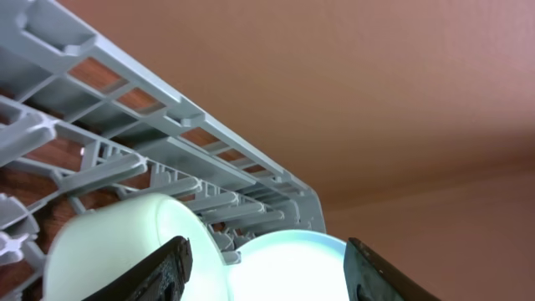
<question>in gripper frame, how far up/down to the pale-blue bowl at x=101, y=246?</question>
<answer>0.035m down</answer>
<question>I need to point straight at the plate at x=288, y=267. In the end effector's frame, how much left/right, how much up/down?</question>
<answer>0.023m right, 0.147m down</answer>
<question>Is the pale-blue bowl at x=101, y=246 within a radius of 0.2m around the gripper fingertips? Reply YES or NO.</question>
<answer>YES</answer>
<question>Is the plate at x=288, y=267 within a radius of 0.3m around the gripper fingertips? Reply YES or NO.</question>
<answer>YES</answer>
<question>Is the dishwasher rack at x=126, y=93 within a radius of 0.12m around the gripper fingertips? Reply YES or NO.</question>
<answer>NO</answer>
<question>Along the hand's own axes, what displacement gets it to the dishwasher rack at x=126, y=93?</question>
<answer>0.097m left, 0.029m up, 0.114m forward</answer>
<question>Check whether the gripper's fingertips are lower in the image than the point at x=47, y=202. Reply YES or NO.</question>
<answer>YES</answer>
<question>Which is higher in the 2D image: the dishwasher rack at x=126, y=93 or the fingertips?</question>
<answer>the dishwasher rack at x=126, y=93</answer>
